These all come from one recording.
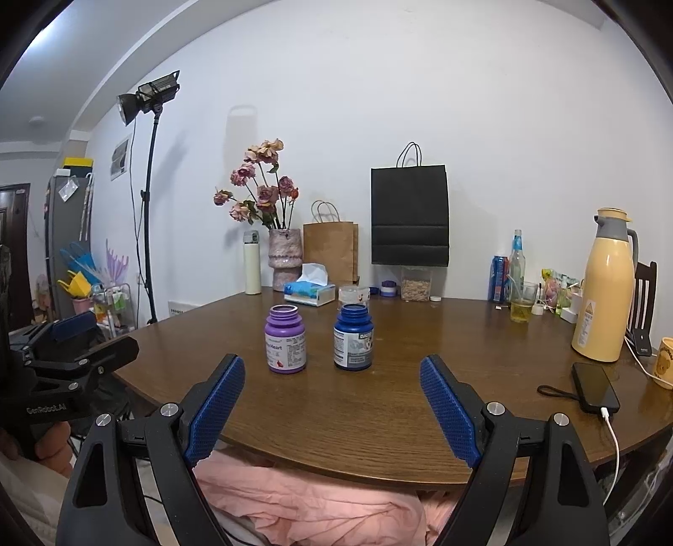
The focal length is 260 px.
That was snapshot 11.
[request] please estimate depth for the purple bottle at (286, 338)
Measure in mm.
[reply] 370 mm
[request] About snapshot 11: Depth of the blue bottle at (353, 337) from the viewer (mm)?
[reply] 383 mm
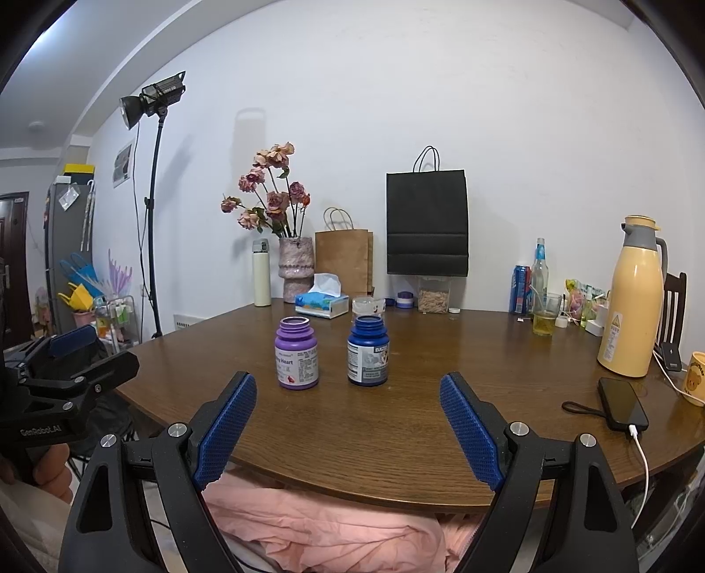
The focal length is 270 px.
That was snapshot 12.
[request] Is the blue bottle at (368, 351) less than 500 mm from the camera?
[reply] yes
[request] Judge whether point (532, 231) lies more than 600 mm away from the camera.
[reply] yes
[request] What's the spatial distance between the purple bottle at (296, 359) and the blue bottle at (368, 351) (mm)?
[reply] 102 mm
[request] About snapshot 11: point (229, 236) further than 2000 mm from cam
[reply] no
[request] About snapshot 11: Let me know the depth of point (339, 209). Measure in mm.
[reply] 961 mm
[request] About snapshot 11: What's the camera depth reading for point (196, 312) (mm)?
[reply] 689 mm
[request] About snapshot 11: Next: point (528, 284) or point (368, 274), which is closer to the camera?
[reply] point (528, 284)
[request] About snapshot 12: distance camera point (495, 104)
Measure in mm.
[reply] 696 mm
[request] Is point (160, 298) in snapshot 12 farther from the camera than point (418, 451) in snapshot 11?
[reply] yes
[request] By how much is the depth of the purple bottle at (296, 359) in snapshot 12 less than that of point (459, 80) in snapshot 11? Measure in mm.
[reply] 328 mm
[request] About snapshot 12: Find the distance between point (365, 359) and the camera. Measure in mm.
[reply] 383 mm
